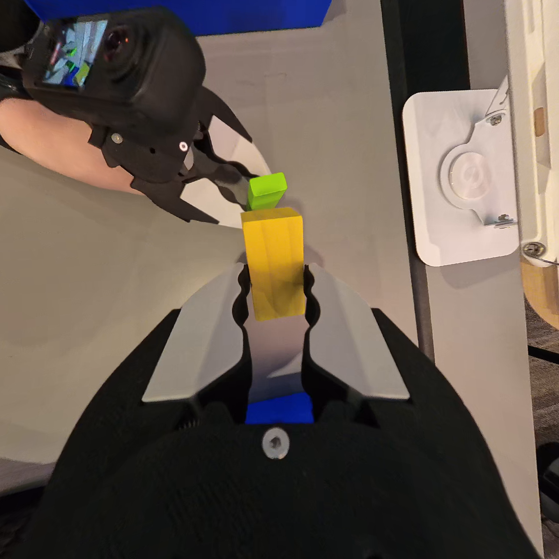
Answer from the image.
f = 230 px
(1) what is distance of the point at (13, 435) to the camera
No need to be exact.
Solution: 25cm.
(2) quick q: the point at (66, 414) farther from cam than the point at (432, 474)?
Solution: Yes.
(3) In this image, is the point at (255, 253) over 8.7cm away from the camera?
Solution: Yes.
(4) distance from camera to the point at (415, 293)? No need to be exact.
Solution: 32cm.
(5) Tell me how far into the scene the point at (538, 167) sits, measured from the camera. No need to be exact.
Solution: 17cm.
